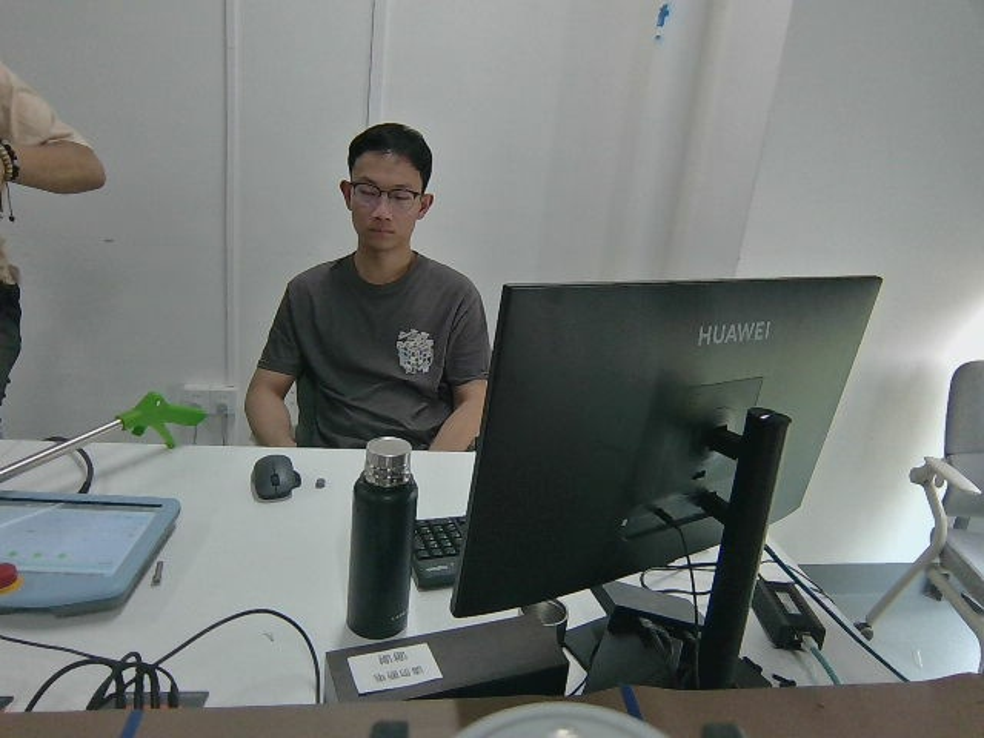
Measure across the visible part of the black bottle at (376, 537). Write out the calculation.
Actual span ≈ 6.5 cm
Edge pixels: (351, 535), (411, 540)
Apparent span = √((411 − 351)² + (540 − 535)²) = 60 px
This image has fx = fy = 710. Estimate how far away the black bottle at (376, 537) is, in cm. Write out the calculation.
Distance from the camera = focal length × actual span ÷ apparent span = 710 × 6.5 ÷ 60 = 76.9 cm
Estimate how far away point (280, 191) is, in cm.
225.0
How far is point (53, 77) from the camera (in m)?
2.04
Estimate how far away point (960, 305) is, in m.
2.01
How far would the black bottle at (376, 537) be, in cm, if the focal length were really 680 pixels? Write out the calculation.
Distance from the camera = focal length × actual span ÷ apparent span = 680 × 6.5 ÷ 60 = 73.7 cm
